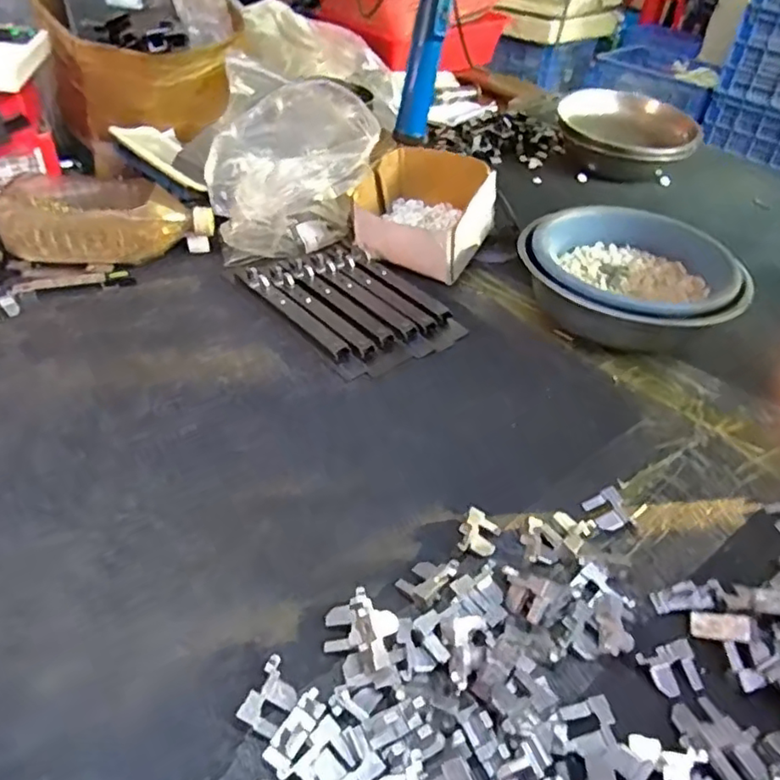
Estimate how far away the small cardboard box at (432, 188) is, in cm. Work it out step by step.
Endpoints: (352, 215), (494, 215)
True span: about 16.3 cm
Span in pixels = 494 - 352 = 142 px
Focal length: about 610 px
Distance from the camera = focal length * true span / span in pixels = 610 * 16.3 / 142 = 70.0 cm
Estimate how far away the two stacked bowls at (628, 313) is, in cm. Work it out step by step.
Endpoints: (516, 244), (752, 303)
True span: about 25.2 cm
Span in pixels = sqrt((752 - 516)^2 + (303 - 244)^2) = 243 px
Distance from the camera = focal length * true span / span in pixels = 610 * 25.2 / 243 = 63.3 cm
